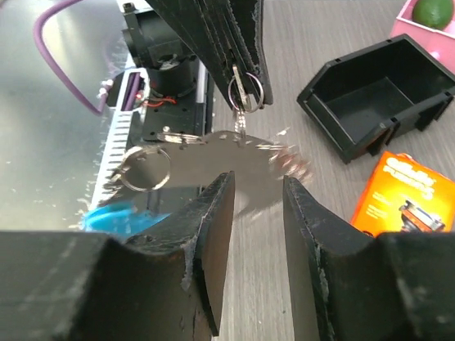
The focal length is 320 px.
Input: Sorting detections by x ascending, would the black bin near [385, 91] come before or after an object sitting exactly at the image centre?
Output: After
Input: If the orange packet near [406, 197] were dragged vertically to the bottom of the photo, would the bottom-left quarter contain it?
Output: No
